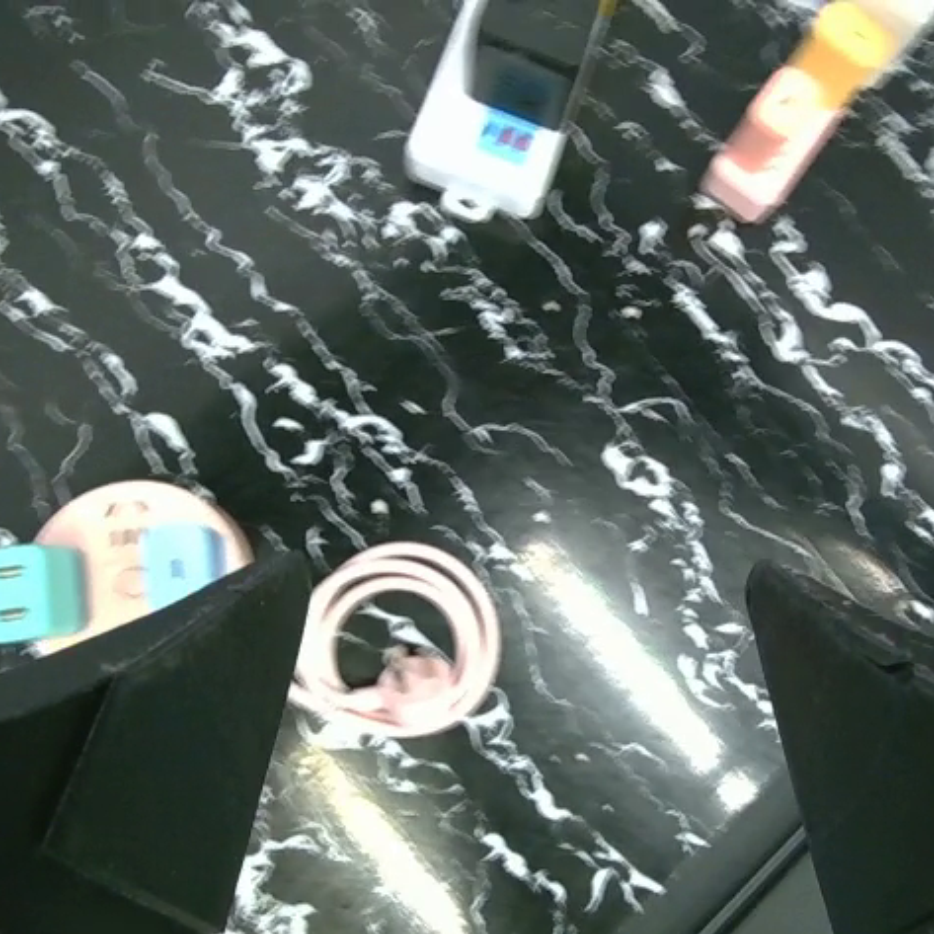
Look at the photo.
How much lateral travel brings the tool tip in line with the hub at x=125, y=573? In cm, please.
left 20.0 cm
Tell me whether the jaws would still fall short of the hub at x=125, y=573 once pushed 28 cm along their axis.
no
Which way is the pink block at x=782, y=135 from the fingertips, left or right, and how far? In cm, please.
right 13.5 cm
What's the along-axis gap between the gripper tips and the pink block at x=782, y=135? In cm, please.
about 33.9 cm
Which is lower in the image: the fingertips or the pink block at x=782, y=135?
the fingertips
